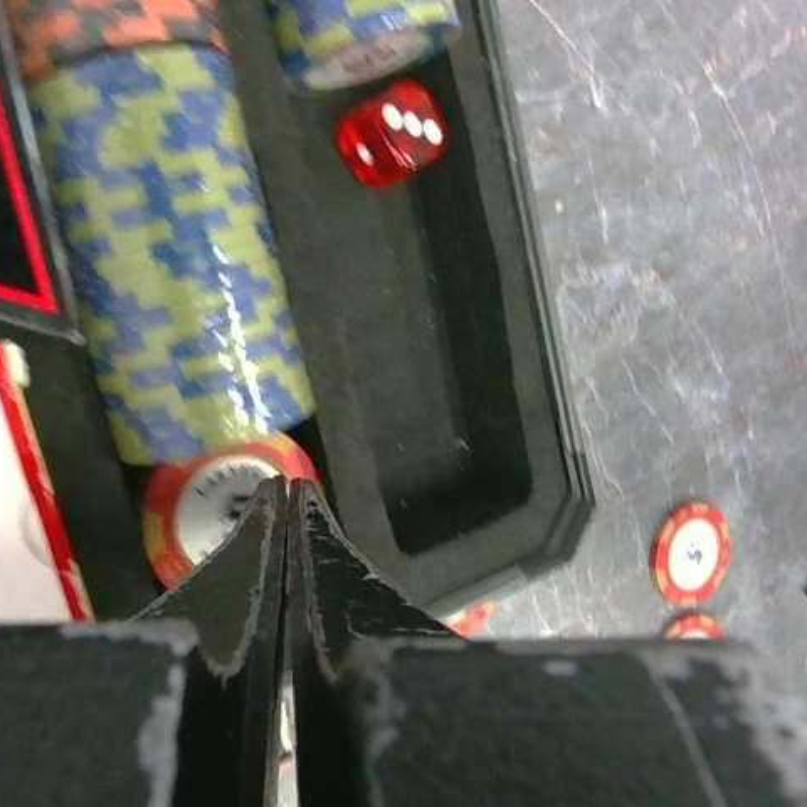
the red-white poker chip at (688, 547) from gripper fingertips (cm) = 19.8
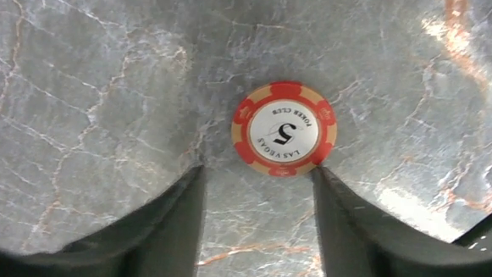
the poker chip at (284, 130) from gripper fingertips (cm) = 2.3
